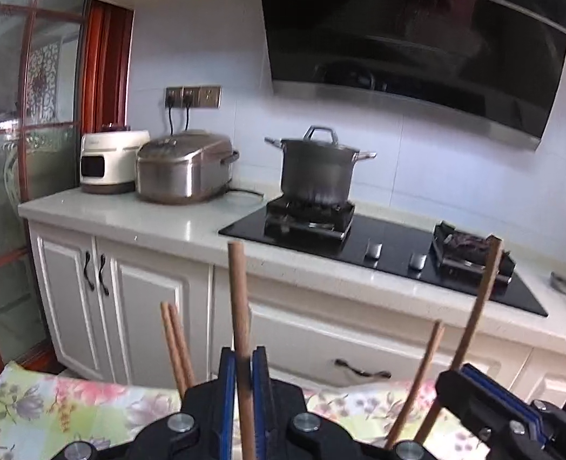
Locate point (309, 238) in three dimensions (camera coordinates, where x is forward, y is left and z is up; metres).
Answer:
(0.801, -0.064, -0.019)

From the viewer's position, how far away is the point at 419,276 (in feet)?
2.17

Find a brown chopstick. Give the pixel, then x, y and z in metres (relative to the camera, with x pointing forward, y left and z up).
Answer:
(240, 310), at (0.126, 0.016, -0.031)

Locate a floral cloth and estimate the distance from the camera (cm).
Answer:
[40, 423], 28.2 cm

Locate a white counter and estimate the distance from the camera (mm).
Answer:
(147, 224), 791 mm

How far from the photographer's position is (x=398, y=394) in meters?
0.45

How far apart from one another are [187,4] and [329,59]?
71.2 centimetres

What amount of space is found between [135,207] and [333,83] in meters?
0.72

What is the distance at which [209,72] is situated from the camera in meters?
1.20

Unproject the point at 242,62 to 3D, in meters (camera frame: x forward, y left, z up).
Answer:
(1.152, 0.136, 0.644)

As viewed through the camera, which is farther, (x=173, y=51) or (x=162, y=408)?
(x=173, y=51)

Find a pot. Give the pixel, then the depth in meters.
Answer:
[318, 164], 0.813 meters

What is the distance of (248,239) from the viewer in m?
0.74

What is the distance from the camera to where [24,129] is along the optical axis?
0.98 metres

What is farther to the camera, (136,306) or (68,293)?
(68,293)

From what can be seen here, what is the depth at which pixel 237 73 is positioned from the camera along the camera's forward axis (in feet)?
3.83

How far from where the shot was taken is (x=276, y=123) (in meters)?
1.18

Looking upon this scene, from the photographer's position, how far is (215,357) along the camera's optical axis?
0.80 meters

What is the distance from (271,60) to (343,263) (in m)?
0.70

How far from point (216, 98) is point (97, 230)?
2.337 ft

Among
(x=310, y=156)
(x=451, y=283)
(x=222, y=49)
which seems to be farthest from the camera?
(x=222, y=49)
